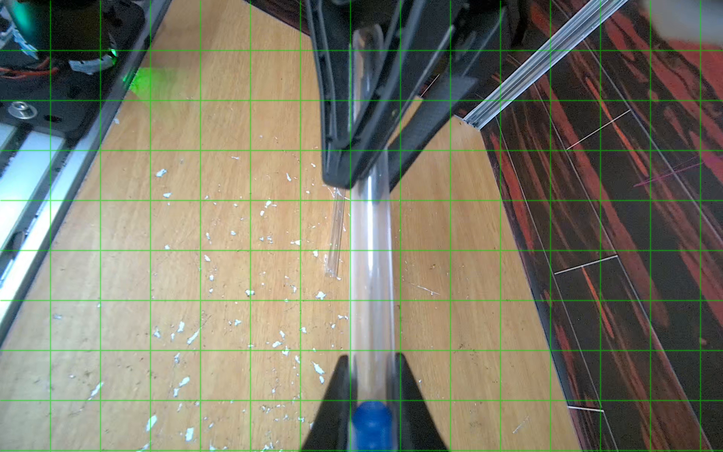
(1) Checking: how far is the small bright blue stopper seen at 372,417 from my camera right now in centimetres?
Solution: approx. 7.5 centimeters
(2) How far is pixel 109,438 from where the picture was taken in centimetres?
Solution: approx. 18.5 centimeters
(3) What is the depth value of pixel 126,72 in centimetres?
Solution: approx. 29.5 centimeters
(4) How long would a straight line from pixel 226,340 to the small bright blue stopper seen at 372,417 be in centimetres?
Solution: approx. 22.3 centimeters
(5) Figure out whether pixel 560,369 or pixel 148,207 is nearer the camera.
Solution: pixel 148,207
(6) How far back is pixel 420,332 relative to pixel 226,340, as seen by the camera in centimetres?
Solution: approx. 11.4 centimeters
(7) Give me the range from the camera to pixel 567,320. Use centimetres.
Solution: approx. 49.5 centimeters
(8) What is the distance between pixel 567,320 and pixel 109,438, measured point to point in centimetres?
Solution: approx. 66.0 centimeters
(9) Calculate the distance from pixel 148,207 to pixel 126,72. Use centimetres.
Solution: approx. 16.5 centimeters
